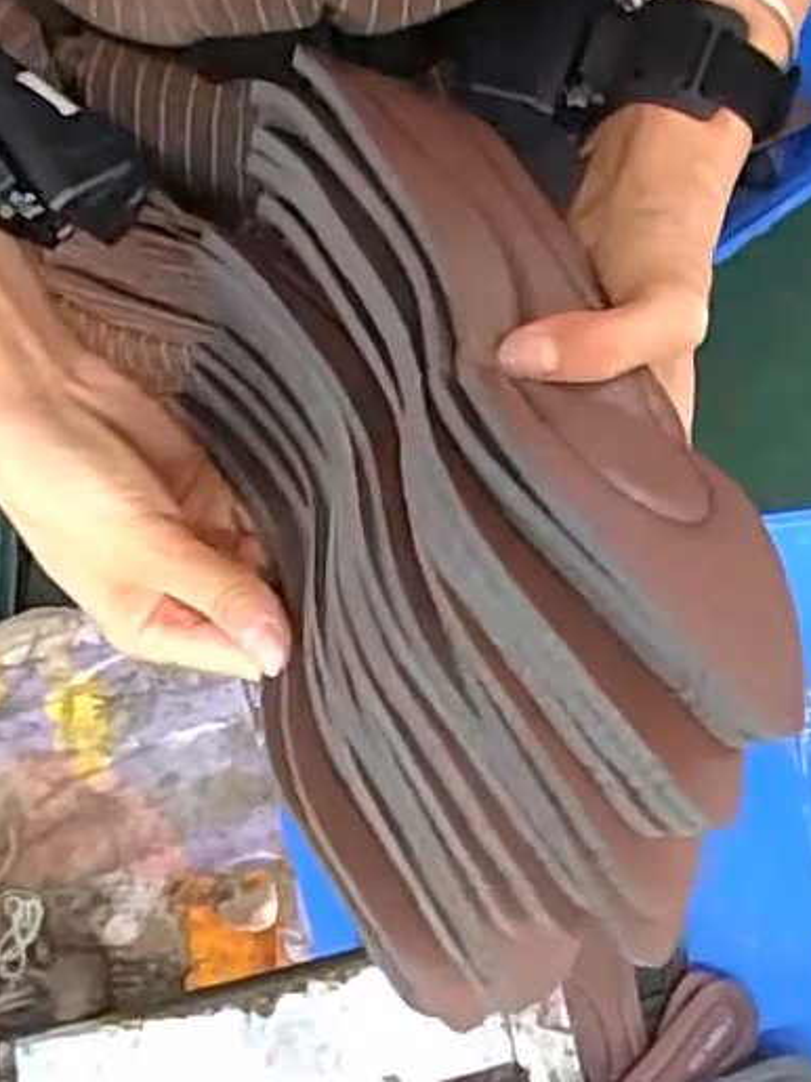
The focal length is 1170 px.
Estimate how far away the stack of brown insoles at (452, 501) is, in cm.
35.2
